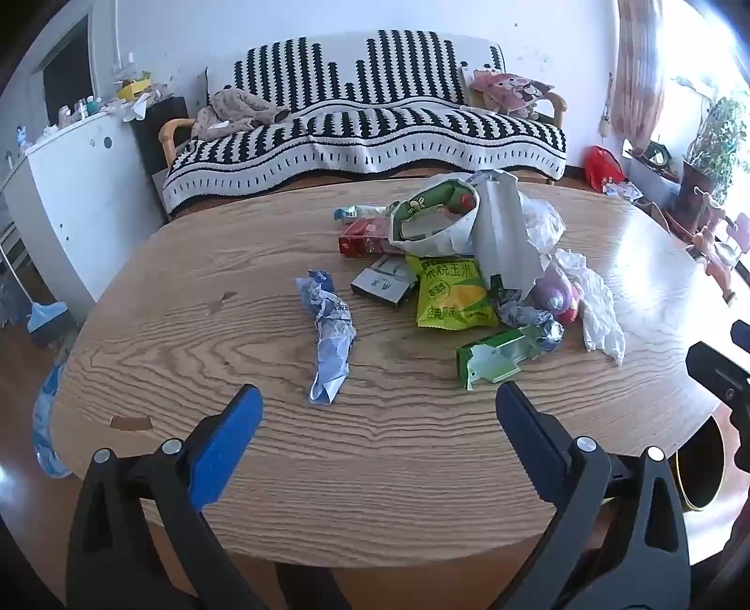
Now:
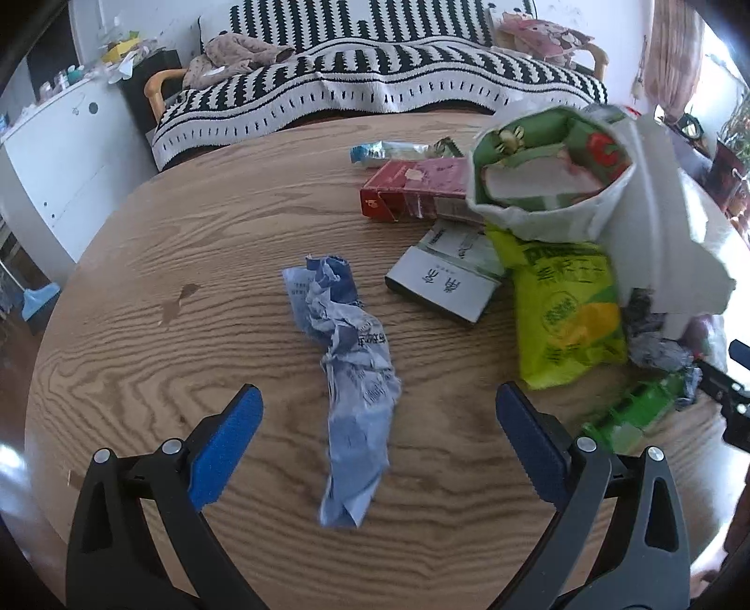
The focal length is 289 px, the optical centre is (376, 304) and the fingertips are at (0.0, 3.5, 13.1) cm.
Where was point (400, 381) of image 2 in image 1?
[355, 329]
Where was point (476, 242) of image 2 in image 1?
[404, 265]
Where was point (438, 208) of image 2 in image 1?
[383, 247]
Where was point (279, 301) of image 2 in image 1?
[291, 299]
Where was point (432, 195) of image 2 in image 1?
[378, 239]
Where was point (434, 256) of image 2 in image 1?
[379, 273]
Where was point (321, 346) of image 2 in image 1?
[315, 319]
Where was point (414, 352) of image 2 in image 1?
[365, 321]
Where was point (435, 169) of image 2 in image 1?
[384, 223]
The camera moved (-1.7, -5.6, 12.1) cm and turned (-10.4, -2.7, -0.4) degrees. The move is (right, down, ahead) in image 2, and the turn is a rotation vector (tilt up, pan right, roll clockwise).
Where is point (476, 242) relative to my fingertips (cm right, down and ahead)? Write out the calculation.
Match in image 1: (404, 265)
Lens distortion: too large to triangulate
Depth ≈ 16.3 cm
Right of the camera ≈ 6.0 cm
Down from the camera ≈ -3.7 cm
From the fingertips = (right, down, depth) - fingertips = (6.0, -3.7, 16.3) - (0.0, 3.5, 13.1) = (6.0, -7.2, 3.2) cm
Between the fingers? no
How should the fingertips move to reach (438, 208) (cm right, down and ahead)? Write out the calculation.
Match in image 1: (383, 247)
Lens distortion: too large to triangulate
Depth ≈ 17.0 cm
Right of the camera ≈ 3.9 cm
Down from the camera ≈ -6.0 cm
From the fingertips = (right, down, depth) - fingertips = (3.9, -6.0, 17.0) - (0.0, 3.5, 13.1) = (3.9, -9.5, 3.9) cm
Between the fingers? no
